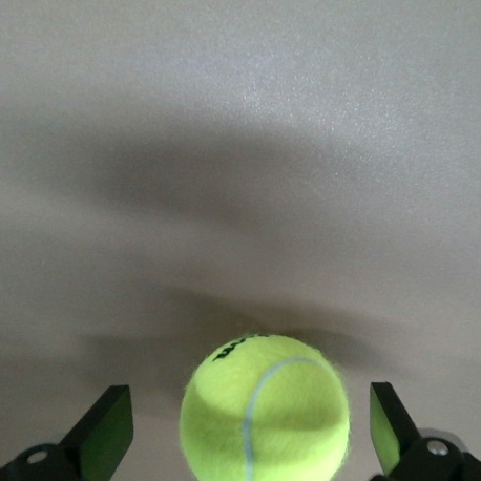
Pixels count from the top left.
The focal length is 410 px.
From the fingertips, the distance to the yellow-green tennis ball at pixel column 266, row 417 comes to 34 mm.
